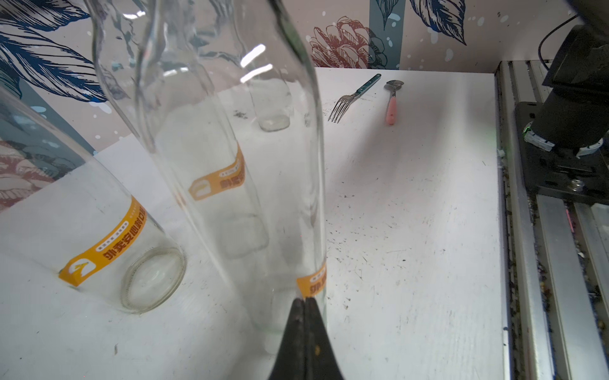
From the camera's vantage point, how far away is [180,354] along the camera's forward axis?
188mm

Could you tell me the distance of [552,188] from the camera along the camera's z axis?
23.9cm

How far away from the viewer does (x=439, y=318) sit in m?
0.18

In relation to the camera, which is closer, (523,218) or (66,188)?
(66,188)

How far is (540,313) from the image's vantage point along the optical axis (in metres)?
0.17

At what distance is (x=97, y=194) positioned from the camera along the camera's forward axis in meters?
0.16

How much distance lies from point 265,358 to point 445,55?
0.68 meters

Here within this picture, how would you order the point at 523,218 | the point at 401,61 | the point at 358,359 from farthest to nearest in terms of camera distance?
the point at 401,61, the point at 523,218, the point at 358,359

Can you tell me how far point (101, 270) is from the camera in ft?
0.54

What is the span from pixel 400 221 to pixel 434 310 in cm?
8.8

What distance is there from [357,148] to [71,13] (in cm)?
61.5

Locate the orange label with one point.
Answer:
(313,284)

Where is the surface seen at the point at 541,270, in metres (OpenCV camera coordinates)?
(0.223, 0.075, 0.200)

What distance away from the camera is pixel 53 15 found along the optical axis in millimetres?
405

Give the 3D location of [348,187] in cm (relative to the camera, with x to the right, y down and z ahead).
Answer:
(6.2, 0.2, 29.4)

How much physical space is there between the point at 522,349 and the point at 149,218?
0.33m

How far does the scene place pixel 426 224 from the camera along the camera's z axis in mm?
239

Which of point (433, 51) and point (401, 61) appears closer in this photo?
point (433, 51)
